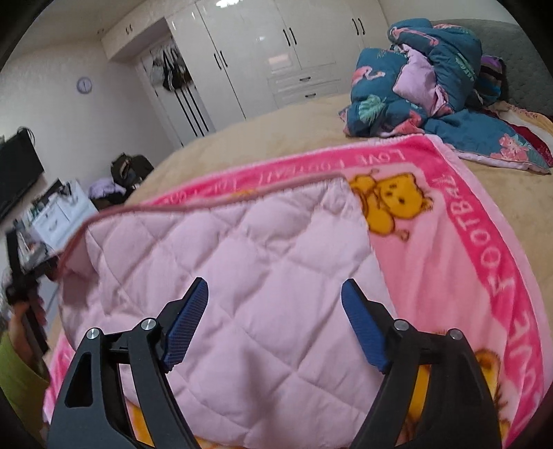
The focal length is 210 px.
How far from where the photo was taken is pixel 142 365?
0.154 feet

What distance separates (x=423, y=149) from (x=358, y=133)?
0.221 meters

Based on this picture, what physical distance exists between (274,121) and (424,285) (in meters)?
1.129

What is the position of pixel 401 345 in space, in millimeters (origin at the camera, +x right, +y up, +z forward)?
(45, -42, 57)

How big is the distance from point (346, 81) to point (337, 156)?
211.7cm

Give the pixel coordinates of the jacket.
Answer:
[242,248]

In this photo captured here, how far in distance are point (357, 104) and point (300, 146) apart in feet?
0.808

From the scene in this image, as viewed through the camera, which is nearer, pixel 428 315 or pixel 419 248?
pixel 428 315

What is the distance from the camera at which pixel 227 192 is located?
1.809ft

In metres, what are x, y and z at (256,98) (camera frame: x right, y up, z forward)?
(-0.204, 1.453, 2.086)

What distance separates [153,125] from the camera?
2.558m

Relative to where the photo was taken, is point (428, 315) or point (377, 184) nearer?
point (428, 315)

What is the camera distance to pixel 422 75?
1.476 ft

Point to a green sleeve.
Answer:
[17, 362]

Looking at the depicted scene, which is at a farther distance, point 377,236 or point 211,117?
point 211,117

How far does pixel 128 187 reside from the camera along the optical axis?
1607 mm

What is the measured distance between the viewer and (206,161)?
0.913 meters

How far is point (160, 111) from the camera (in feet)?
8.556

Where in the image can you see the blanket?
[466,241]

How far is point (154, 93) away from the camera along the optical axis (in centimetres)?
238.7
